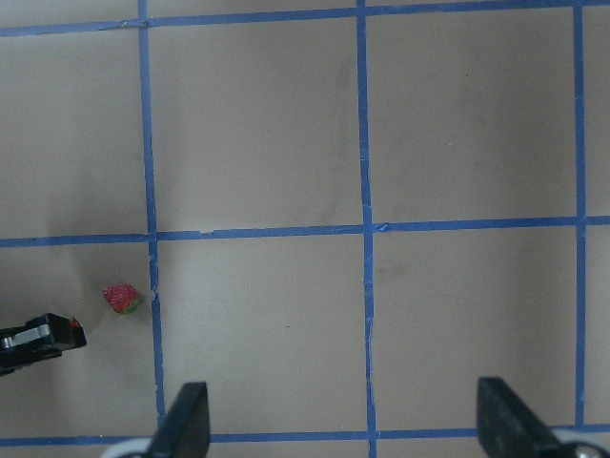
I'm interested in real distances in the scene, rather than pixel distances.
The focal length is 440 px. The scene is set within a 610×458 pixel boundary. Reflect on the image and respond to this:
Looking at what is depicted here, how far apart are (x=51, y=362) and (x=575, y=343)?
59.9cm

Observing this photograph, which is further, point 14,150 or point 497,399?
point 14,150

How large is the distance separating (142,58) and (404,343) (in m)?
0.433

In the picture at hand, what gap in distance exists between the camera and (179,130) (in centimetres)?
49.3

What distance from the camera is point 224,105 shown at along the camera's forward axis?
0.490 metres

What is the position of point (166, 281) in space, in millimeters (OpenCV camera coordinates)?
(-159, 58, 504)

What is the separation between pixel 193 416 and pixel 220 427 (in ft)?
1.410

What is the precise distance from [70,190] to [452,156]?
430mm

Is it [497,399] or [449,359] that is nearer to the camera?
[497,399]

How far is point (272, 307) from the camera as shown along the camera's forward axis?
0.503m

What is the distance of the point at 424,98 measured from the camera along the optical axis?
484 mm

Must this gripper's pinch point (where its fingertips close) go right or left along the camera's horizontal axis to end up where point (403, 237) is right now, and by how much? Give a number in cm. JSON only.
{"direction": "right", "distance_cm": 9.6}

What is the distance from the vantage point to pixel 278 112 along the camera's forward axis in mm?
489

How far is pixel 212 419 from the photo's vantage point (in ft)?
1.683

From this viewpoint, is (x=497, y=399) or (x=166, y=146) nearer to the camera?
(x=497, y=399)

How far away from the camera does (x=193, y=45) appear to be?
48.7cm

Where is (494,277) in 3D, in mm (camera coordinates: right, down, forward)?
(210, 52, 494)

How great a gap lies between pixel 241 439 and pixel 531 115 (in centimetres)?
48.9

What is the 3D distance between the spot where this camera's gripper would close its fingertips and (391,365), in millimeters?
366

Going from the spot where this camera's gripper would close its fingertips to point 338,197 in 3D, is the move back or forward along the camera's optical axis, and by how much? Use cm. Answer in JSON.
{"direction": "forward", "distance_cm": 33.3}

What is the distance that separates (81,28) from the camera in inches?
19.24

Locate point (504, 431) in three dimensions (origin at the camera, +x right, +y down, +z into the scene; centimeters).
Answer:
(5.6, 5.7, 12.5)

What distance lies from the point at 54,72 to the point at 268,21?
0.804 feet

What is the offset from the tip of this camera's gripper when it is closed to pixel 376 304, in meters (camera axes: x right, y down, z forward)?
(0.067, 0.026, 0.339)

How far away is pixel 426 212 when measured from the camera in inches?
19.36
